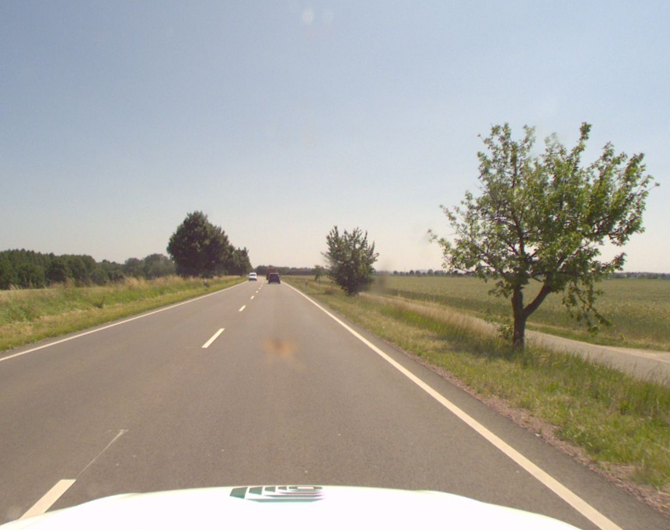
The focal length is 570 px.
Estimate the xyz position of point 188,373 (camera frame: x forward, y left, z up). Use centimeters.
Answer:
(877, 236, -169)

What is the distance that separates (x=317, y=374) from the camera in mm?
8620

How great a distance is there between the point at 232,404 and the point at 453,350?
243 inches

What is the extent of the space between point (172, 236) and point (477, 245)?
54253mm

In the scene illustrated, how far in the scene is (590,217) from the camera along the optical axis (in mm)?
13328

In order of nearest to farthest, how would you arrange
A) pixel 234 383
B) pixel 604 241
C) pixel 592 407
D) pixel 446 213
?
pixel 592 407, pixel 234 383, pixel 604 241, pixel 446 213

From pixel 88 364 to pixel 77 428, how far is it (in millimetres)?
4271

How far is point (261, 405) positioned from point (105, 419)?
1767 millimetres

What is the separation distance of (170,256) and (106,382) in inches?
2255

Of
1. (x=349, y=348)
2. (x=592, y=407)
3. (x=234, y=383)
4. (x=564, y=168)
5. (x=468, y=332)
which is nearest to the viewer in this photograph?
(x=592, y=407)

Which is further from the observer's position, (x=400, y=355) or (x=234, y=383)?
(x=400, y=355)

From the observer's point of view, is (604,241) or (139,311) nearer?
(604,241)

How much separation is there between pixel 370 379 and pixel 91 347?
673 centimetres

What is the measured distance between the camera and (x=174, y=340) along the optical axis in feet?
42.7

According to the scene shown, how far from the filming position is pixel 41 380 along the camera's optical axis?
8.02 meters

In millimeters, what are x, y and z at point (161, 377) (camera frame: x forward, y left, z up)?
(8368, 2676, -1690)

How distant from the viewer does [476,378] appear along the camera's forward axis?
28.2 feet

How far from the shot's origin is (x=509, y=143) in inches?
568

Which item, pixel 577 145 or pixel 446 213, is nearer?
pixel 577 145

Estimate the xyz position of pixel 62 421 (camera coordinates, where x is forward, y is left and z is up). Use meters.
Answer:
(5.64, 2.88, -1.62)

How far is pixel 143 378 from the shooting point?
826cm

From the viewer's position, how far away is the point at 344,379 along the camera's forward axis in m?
8.27

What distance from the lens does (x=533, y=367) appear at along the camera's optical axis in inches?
402
